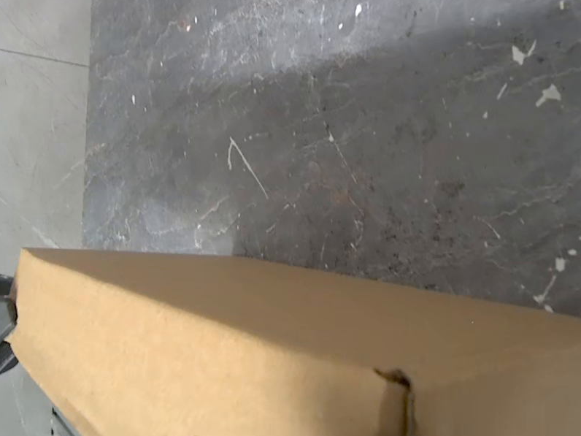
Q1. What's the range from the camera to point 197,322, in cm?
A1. About 13.5 centimetres from the camera.

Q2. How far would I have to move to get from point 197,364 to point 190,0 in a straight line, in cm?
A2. Around 40.7 centimetres, point to point.

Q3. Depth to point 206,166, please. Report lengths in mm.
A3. It's about 443 millimetres away.

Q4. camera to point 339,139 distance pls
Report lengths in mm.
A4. Around 320 millimetres.

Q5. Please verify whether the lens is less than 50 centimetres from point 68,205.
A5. no

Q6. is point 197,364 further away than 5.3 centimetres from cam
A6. yes

